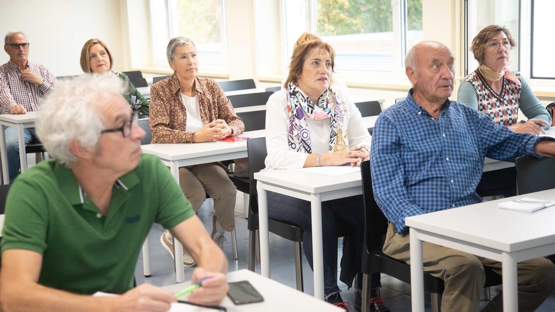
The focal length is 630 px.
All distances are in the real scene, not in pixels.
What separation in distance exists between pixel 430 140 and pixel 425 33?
286 cm

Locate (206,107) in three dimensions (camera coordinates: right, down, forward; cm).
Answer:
(-44, -31, 399)

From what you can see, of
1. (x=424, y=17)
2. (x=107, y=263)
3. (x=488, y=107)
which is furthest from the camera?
(x=424, y=17)

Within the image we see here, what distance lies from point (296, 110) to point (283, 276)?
100 cm

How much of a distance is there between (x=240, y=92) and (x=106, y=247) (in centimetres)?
463

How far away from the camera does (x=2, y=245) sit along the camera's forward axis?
1397 mm

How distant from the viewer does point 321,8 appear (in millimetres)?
6953

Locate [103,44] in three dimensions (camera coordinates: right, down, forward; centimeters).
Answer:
(-141, -90, 511)

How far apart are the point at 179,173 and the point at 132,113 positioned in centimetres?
213

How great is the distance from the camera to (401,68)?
234 inches

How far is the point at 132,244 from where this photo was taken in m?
1.59

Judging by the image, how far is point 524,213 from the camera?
2.13 meters

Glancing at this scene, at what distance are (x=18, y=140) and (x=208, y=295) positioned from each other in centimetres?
420

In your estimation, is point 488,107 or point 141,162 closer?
point 141,162

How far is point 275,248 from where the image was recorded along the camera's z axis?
4.11 meters

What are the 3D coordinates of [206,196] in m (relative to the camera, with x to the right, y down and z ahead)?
(-0.43, 0.24, 3.81)

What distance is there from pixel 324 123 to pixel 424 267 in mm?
1138

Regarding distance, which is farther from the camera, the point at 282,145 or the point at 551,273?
the point at 282,145

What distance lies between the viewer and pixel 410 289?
3248mm

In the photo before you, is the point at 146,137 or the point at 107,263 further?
the point at 146,137

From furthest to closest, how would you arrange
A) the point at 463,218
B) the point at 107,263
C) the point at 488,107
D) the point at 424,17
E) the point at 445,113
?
1. the point at 424,17
2. the point at 488,107
3. the point at 445,113
4. the point at 463,218
5. the point at 107,263

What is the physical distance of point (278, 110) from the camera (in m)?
3.18

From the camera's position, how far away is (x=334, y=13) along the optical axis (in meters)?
6.71
